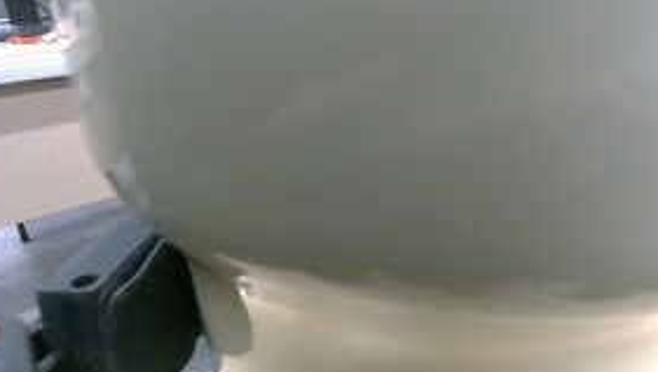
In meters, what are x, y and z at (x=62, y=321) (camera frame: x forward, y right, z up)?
(0.070, -0.034, -0.017)

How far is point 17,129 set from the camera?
1312 mm

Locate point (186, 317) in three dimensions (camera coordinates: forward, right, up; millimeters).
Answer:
(89, -23, -22)

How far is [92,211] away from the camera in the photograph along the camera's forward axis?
2.15 m

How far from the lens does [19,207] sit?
1384 mm

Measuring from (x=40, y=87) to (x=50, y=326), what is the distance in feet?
4.66

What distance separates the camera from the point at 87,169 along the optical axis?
4.712ft

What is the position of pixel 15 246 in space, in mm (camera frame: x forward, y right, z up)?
(1934, -1096, -212)

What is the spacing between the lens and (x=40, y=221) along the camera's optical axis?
2093 mm

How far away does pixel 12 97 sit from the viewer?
128.1cm

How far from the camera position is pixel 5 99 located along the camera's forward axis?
4.186 feet

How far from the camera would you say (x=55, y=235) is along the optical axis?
6.516ft

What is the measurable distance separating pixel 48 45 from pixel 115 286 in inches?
56.68

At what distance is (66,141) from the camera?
4.532ft
